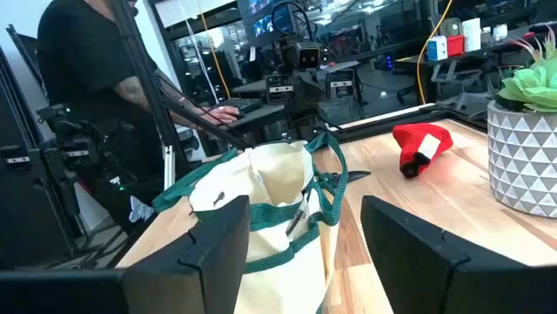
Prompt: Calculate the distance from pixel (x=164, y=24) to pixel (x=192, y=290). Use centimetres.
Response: 383.3cm

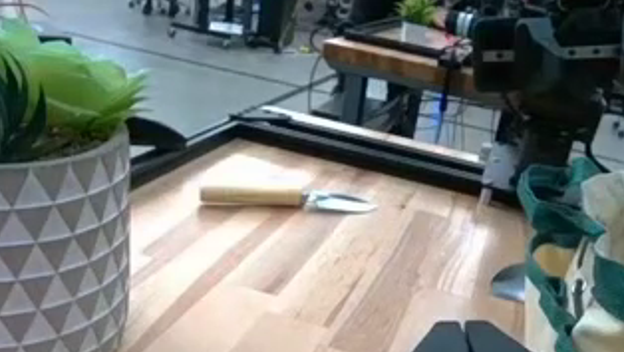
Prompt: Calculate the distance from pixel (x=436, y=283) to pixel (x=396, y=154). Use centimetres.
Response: 33.4cm

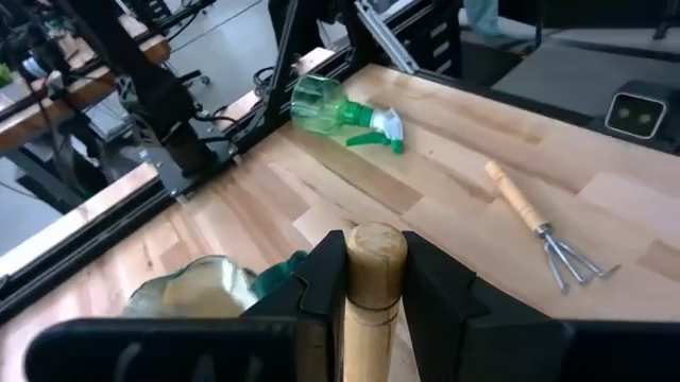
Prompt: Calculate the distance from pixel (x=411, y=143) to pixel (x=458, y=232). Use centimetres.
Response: 15.9cm

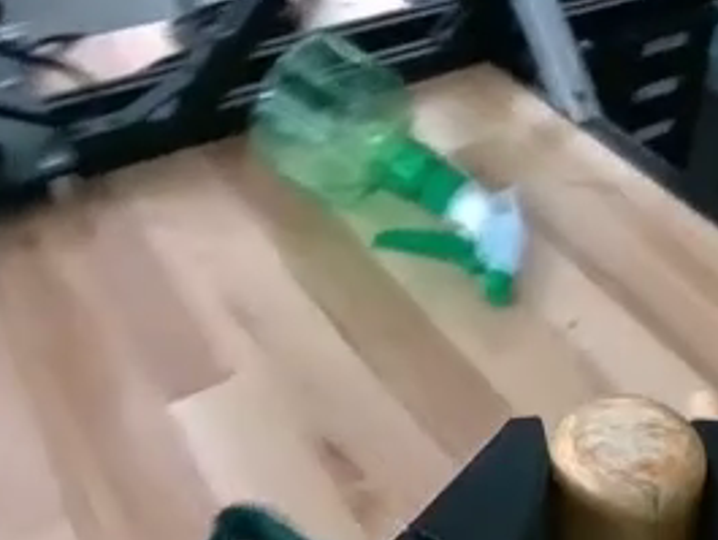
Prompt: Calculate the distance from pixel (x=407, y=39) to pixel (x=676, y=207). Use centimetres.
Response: 25.4cm

